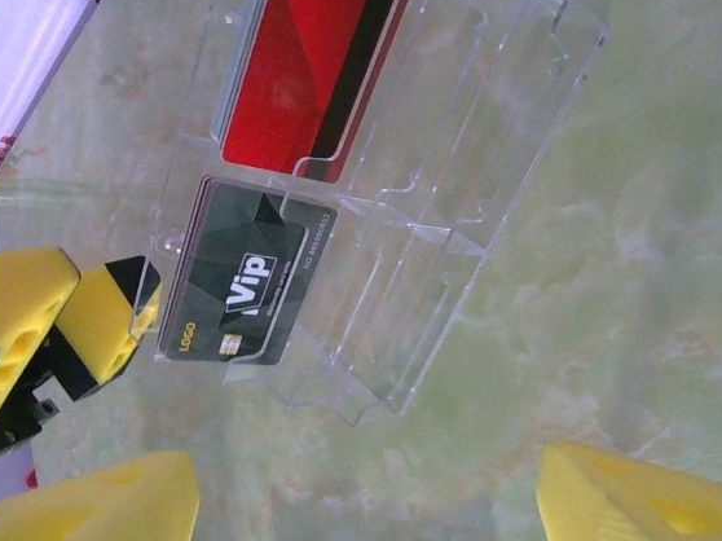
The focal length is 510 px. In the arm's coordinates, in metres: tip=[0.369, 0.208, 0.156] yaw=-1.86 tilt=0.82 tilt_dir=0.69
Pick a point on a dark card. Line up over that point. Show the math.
Dark card: at (215, 326)
Going straight down, the gripper lands at: (602, 355)
Error right in the picture: about -0.132 m
Error up in the picture: about 0.013 m
Picture right, in the arm's axes = (cos(yaw), sin(yaw)) = (cos(-1.86), sin(-1.86)) = (-0.285, -0.958)
Picture up, in the arm's axes = (-sin(yaw), cos(yaw)) = (0.958, -0.285)
Move = error right * picture right + error up * picture up = -0.132 * (-0.285, -0.958) + 0.013 * (0.958, -0.285) = (0.050, 0.123) m
Goal = tip + move = (0.369, 0.208) + (0.050, 0.123) = (0.419, 0.331) m
Length of the move = sqrt(0.050^2 + 0.123^2) = 0.133 m
Lined up before moving (within 0.02 m)? 0.133 >= 0.02, so no
